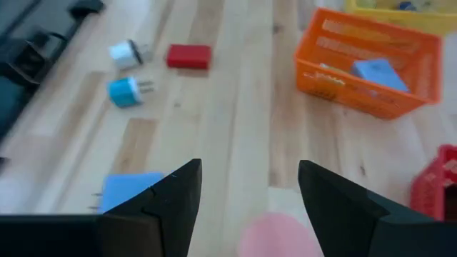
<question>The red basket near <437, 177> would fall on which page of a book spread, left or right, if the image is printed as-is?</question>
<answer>Right.</answer>
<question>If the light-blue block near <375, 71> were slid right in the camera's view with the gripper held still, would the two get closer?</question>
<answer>No.</answer>
